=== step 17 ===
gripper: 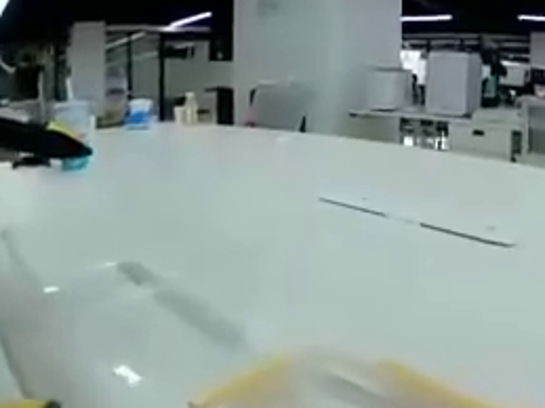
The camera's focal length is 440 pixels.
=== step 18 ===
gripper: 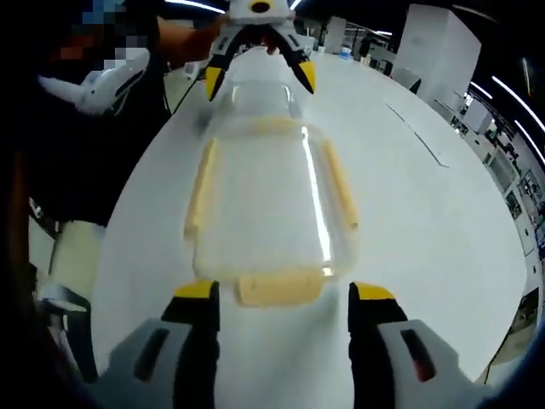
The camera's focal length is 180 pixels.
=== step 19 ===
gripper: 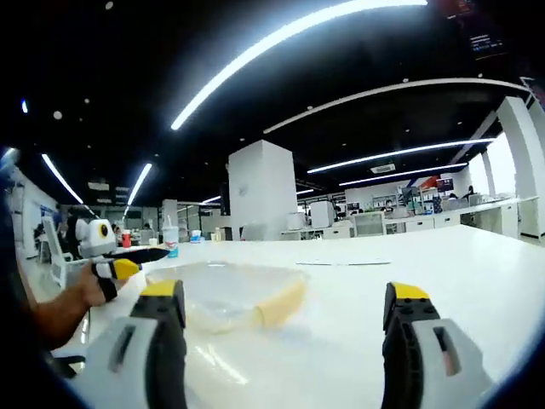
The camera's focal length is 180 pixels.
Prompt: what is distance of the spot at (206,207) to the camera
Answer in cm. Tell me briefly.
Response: Looks like 575 cm.

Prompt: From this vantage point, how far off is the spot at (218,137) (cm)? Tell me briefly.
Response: The spot at (218,137) sits about 323 cm away.

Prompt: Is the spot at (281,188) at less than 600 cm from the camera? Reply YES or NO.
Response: YES

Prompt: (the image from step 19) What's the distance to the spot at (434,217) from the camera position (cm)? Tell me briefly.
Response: Approximately 162 cm.

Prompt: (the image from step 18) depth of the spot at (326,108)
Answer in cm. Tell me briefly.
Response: About 32 cm.

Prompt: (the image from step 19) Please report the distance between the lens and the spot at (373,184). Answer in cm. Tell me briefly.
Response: It's roughly 567 cm from the lens.

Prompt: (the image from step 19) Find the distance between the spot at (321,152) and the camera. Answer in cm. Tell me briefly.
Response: The camera is 430 cm from the spot at (321,152).

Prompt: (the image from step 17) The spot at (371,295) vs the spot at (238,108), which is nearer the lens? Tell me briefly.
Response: The spot at (371,295) is nearer.

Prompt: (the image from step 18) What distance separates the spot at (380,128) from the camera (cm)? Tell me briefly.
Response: Its depth is about 31 cm.

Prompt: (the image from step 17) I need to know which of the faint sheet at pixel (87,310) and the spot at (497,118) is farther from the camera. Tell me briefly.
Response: The spot at (497,118) is further away.

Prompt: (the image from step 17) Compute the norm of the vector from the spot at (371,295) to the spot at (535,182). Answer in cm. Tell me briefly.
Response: Looks like 63 cm.

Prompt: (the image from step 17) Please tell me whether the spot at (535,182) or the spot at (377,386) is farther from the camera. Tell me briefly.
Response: The spot at (535,182) is farther.

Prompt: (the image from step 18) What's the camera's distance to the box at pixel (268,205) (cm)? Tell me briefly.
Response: 17 cm.

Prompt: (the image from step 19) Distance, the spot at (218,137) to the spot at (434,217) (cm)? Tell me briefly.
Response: Around 385 cm, point to point.

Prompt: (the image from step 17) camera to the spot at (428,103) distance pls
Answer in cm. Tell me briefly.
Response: That's 256 cm.

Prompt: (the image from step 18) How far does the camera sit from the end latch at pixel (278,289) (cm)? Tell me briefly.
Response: About 13 cm.

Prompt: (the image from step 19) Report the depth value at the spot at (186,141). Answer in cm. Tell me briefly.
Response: About 313 cm from the camera.

